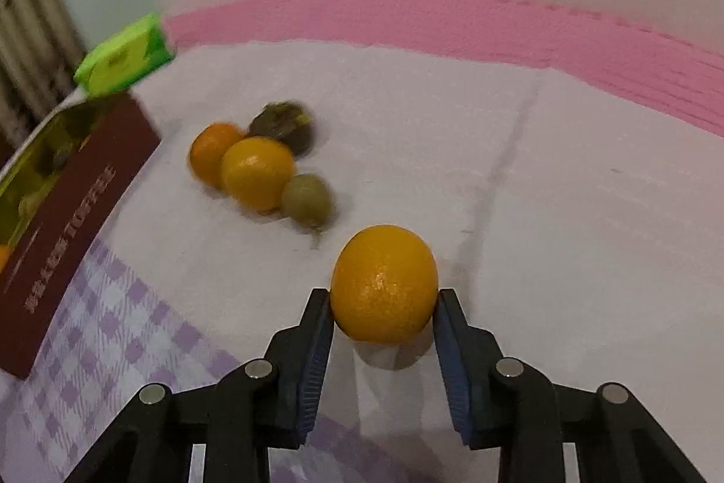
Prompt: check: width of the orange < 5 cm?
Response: Yep

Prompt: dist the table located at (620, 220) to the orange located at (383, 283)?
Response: 12.3 cm

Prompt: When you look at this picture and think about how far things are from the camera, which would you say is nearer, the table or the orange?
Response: The orange

